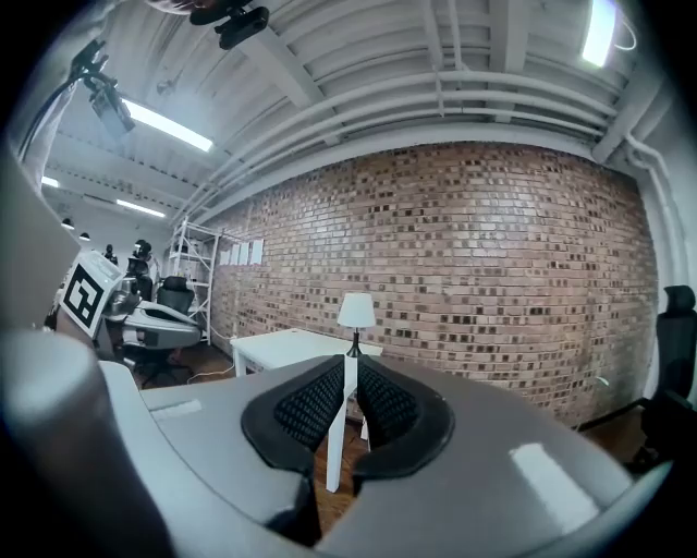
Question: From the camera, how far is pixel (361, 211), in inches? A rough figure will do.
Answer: Around 51 in

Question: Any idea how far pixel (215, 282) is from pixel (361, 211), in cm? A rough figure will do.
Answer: Around 253 cm

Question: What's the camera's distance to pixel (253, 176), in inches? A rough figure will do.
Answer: Around 80 in

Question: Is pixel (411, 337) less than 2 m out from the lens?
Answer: Yep

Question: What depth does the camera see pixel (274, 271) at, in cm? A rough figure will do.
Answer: Around 161 cm

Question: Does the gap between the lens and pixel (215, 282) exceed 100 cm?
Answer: Yep

